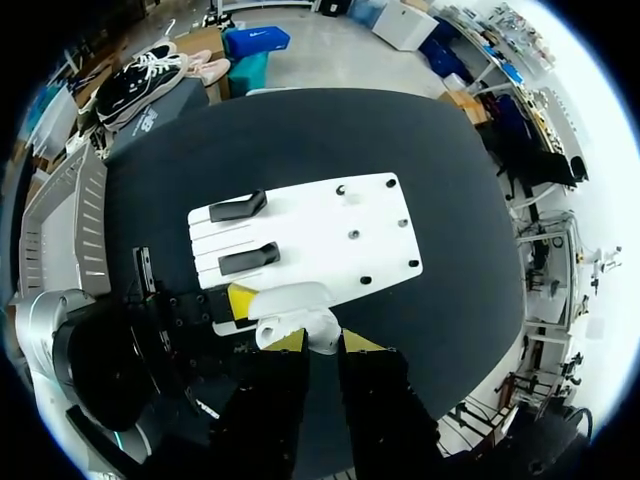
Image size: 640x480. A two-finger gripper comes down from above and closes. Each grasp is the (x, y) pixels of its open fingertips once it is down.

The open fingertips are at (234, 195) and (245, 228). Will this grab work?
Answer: Yes

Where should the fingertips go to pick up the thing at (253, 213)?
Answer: [[236, 195], [243, 228]]

